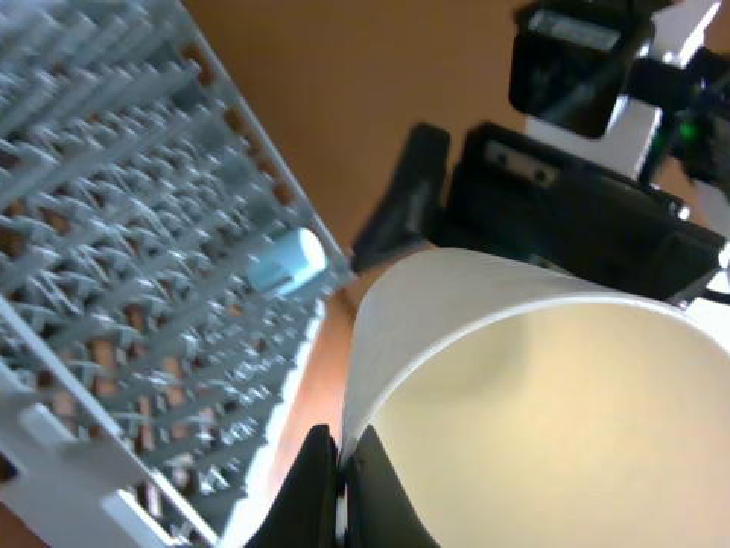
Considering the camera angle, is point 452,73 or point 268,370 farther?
point 452,73

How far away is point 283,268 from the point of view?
60.8cm

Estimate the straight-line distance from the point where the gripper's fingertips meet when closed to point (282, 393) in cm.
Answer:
47.0

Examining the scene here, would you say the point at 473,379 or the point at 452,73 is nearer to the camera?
the point at 473,379

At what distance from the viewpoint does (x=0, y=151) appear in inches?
15.32

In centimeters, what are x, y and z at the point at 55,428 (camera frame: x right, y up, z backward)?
(-18.0, -9.0, -27.7)

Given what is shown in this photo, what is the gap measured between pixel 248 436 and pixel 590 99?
0.387 metres

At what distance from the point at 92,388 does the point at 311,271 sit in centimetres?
29.7

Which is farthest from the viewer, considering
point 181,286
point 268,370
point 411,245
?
point 268,370

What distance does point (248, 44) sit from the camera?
2.686ft

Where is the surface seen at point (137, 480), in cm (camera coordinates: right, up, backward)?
(-13.3, -12.0, -28.1)

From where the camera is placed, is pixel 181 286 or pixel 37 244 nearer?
pixel 37 244

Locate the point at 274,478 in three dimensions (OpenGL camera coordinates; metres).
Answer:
(-0.100, -0.224, -0.536)

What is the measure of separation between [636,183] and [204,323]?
43.1 cm

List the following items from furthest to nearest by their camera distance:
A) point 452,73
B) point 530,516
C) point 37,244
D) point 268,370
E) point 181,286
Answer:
point 452,73 → point 268,370 → point 181,286 → point 37,244 → point 530,516

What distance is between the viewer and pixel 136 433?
1.303 feet

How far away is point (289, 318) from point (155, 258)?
21.0 cm

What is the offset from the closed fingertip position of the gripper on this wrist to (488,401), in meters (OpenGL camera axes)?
(0.042, -0.005, -0.057)

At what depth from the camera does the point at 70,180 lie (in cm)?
43.6

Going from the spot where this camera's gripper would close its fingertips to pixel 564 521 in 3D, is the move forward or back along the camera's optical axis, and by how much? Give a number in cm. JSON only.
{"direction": "forward", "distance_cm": 3.4}

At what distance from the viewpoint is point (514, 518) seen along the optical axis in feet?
0.438

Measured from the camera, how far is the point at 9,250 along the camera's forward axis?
360 mm

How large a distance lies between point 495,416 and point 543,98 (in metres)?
0.136

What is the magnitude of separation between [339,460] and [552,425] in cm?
8.5

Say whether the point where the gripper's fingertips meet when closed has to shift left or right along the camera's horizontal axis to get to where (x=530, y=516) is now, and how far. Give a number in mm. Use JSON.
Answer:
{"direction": "right", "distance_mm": 49}

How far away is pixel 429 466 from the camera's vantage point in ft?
0.470

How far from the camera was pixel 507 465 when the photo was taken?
0.470ft
